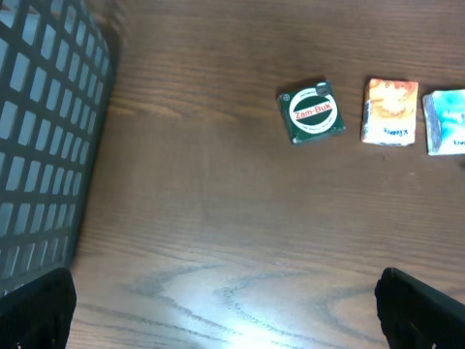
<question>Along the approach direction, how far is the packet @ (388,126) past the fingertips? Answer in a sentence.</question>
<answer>For the fingertips to be even with the packet @ (388,126), the arm must advance 0.279 m.</answer>
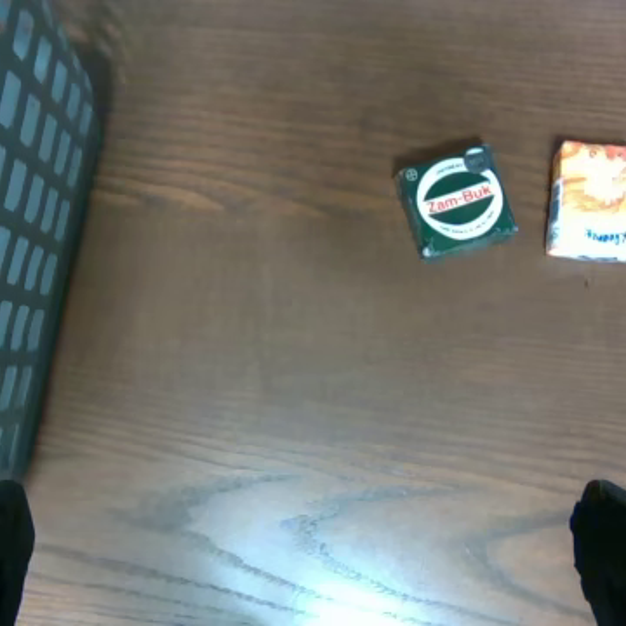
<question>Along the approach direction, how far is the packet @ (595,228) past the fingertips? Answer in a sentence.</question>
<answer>For the fingertips to be even with the packet @ (595,228), the arm must advance 0.279 m.</answer>
